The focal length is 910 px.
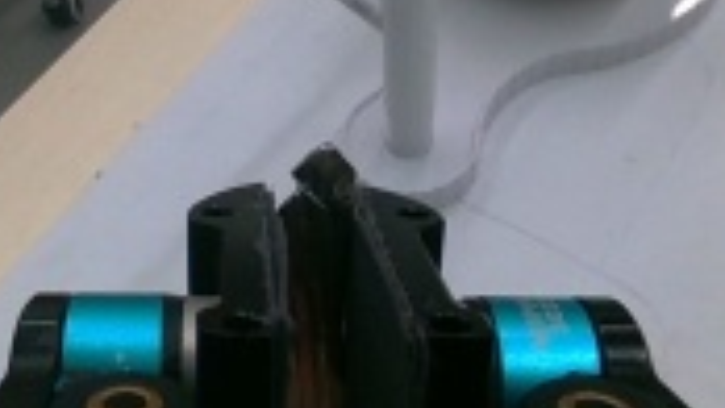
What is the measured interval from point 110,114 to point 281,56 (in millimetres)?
89

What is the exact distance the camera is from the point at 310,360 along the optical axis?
10.7cm

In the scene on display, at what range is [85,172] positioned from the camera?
41.4 cm

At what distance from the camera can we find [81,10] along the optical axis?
1340 millimetres

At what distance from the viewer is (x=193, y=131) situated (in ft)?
1.35

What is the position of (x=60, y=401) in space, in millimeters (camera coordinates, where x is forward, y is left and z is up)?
(68, 24, -15)

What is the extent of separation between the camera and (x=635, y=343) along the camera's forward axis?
0.09 m

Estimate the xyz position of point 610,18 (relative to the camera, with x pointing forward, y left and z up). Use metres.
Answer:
(0.420, -0.106, 0.082)

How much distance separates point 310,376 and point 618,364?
0.118ft

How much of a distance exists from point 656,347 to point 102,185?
23.6cm

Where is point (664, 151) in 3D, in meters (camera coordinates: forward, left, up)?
(0.399, -0.123, 0.022)

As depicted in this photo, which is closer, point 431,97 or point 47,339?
point 47,339

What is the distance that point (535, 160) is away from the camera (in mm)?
398

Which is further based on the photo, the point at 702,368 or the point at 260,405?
the point at 702,368

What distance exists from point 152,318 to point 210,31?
39.8cm

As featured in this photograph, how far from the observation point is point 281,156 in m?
0.40

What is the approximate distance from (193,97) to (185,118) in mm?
13

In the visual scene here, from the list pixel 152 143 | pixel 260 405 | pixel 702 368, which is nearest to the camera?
pixel 260 405

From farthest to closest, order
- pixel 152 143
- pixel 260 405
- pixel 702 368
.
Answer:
1. pixel 152 143
2. pixel 702 368
3. pixel 260 405

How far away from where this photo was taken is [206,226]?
0.10 meters

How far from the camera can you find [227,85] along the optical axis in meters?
0.42

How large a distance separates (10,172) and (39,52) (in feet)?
3.15
